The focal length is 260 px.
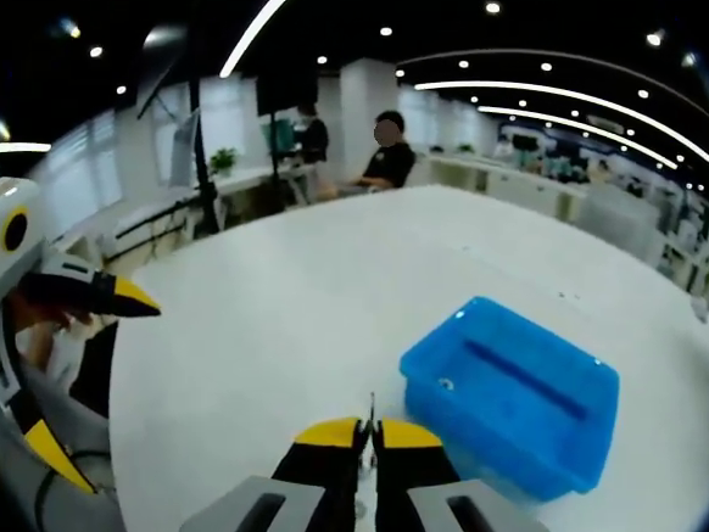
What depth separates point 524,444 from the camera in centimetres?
10.0

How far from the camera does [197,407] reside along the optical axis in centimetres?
18.2

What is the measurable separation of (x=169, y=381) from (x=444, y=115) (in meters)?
5.439

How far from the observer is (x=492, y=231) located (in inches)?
21.21

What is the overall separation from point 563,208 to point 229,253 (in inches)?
104.28

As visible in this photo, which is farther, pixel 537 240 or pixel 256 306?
pixel 537 240

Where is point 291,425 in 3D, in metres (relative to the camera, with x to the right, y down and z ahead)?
(-0.052, 0.126, 0.175)

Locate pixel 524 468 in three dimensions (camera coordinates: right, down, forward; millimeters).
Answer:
(108, 126, 99)

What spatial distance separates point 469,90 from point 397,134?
4.063 m

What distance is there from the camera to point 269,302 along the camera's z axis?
32.9cm

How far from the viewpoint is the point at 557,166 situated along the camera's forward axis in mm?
3128

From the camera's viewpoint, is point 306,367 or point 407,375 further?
point 306,367

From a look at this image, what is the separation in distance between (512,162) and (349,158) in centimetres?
281.5

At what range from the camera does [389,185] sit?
70.51 inches

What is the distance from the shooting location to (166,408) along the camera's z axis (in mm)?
175

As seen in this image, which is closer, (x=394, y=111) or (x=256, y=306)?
(x=256, y=306)

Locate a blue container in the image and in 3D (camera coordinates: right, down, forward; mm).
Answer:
[515, 390], at (146, 110, 181)

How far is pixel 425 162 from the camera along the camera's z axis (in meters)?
2.729
